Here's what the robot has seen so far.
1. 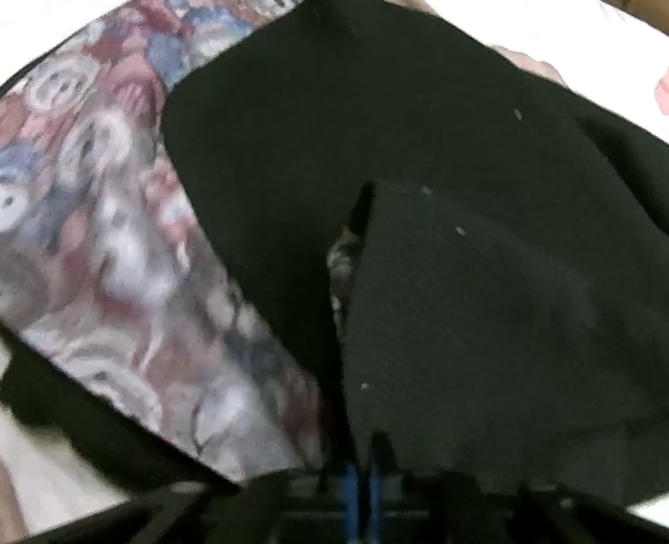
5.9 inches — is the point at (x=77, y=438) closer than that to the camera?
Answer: No
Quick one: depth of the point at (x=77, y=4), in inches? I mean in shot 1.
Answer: 12.1
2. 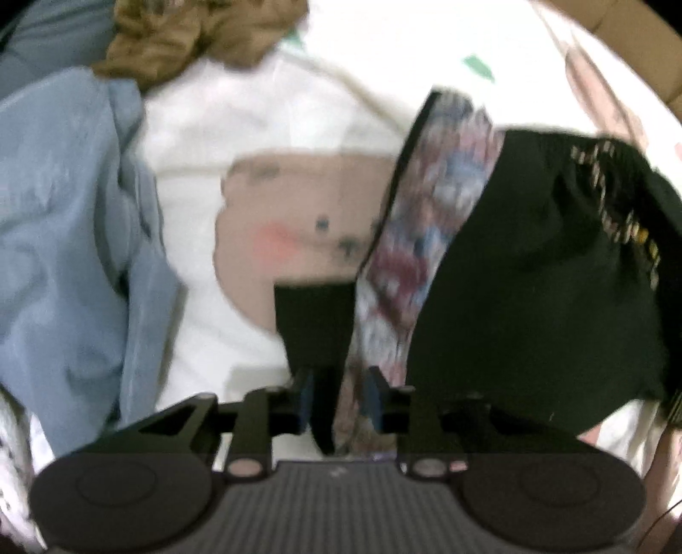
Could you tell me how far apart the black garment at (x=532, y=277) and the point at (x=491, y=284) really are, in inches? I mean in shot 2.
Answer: 1.7
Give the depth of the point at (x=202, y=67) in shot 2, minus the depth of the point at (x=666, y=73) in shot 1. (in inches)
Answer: -6.6
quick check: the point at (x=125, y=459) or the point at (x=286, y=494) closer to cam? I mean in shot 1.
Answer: point at (x=286, y=494)
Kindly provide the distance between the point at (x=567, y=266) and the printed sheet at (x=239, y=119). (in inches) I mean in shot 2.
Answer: 13.5
